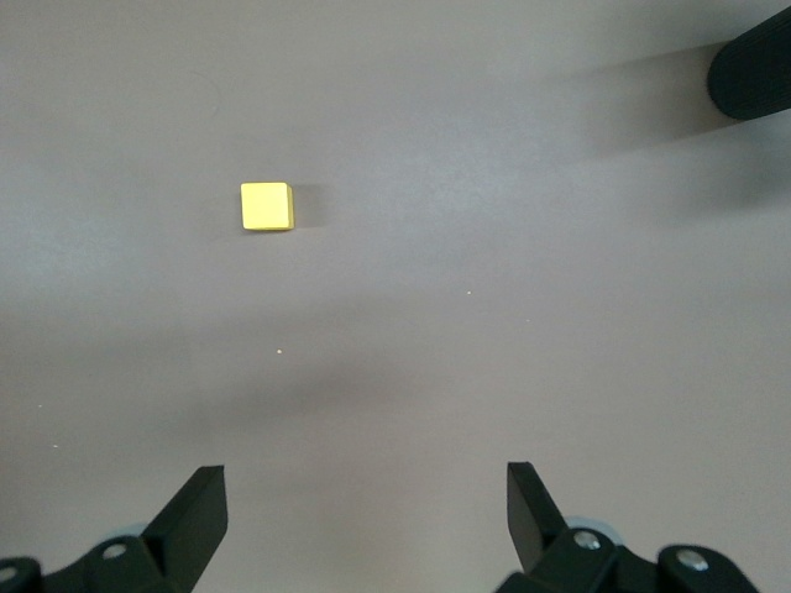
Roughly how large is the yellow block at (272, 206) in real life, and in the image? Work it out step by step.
Real span ≈ 5.4 cm
Opposite edges: (242, 206), (292, 206)
Span in pixels = 292 − 242 = 50 px
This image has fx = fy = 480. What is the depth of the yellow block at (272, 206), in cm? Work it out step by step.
Depth = focal length × real span / span in pixels = 480 × 5.4 / 50 = 51.8 cm
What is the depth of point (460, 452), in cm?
61.6
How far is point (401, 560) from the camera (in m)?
0.634
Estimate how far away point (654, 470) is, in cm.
62.3
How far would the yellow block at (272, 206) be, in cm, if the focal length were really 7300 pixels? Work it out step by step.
Depth = focal length × real span / span in pixels = 7300 × 5.4 / 50 = 788.4 cm
